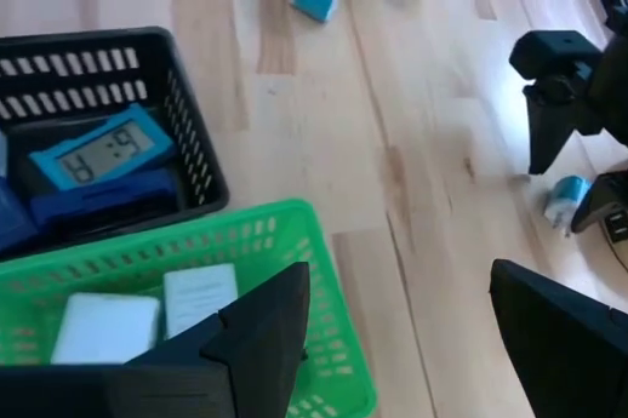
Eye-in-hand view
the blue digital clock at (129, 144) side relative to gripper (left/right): left
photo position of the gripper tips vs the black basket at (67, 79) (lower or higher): lower
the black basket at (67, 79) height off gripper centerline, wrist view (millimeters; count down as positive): -50
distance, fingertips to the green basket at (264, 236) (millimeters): 134
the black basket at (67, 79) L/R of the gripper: left
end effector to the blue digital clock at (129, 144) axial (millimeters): 132
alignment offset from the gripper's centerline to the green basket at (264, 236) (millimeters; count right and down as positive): [-71, 34]
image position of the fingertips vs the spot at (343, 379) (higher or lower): higher
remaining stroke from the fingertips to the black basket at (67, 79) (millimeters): 129
